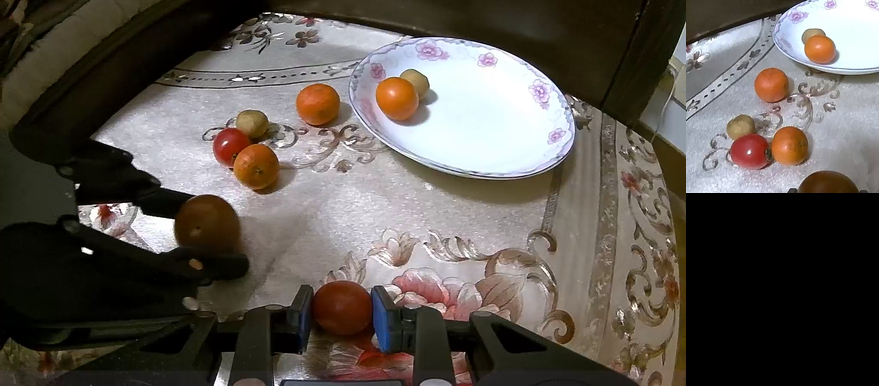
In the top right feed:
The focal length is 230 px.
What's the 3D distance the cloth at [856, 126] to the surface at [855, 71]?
0.050 meters
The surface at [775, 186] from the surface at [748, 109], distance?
0.091 meters
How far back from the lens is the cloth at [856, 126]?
0.192 meters
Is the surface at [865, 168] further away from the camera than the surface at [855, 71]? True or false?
false
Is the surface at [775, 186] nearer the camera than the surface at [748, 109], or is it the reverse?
the surface at [775, 186]
